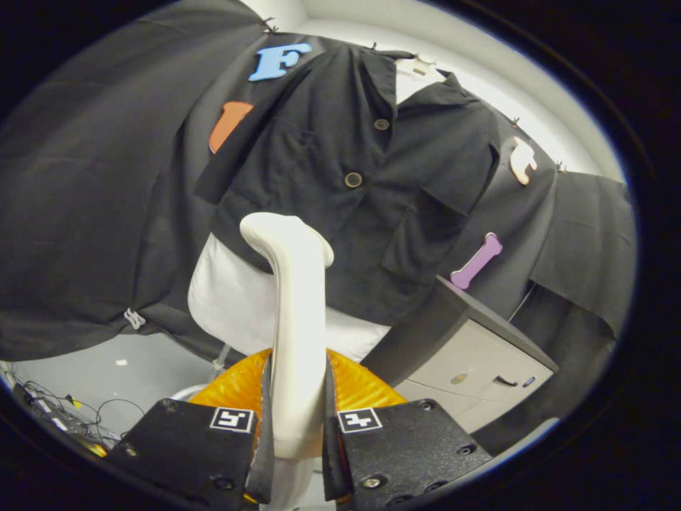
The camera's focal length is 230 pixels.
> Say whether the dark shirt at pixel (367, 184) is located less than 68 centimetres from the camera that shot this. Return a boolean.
true
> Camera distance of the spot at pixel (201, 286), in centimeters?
30.7 centimetres
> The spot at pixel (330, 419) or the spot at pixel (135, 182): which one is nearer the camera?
the spot at pixel (330, 419)
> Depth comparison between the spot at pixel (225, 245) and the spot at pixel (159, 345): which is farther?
the spot at pixel (159, 345)
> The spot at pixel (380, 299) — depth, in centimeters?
34.9 centimetres
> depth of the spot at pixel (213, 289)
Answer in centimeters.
30.9 centimetres
